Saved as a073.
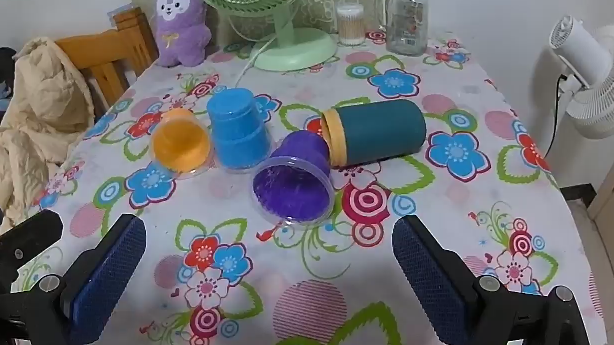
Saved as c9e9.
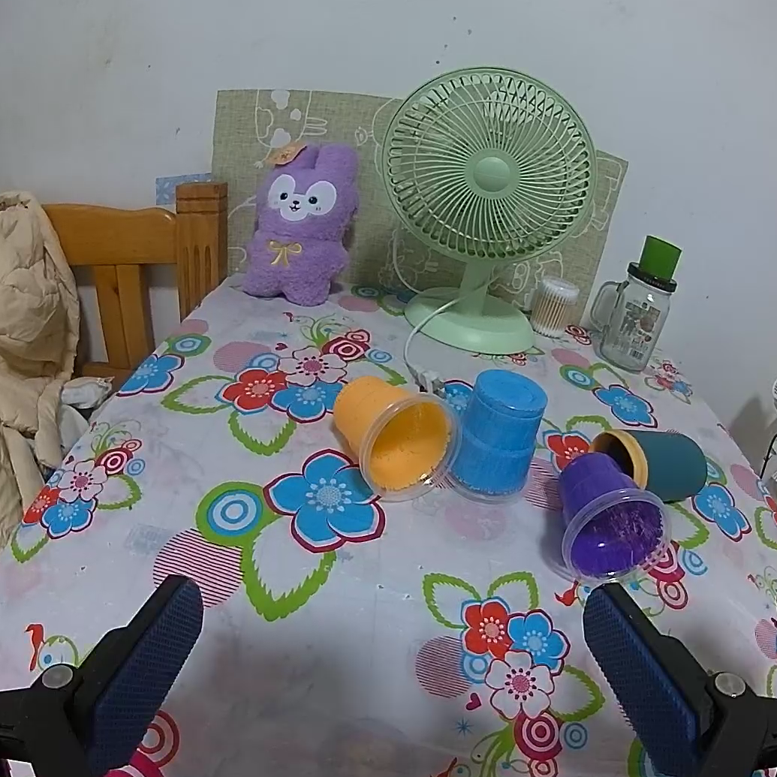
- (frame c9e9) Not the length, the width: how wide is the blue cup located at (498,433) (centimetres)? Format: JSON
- {"result_cm": 5.9}
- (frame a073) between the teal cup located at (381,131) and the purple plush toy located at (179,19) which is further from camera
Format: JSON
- {"result": "purple plush toy"}
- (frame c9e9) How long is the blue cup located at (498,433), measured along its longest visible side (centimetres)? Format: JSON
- {"result_cm": 9.5}
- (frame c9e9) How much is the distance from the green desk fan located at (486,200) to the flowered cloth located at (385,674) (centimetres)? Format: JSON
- {"result_cm": 41.0}
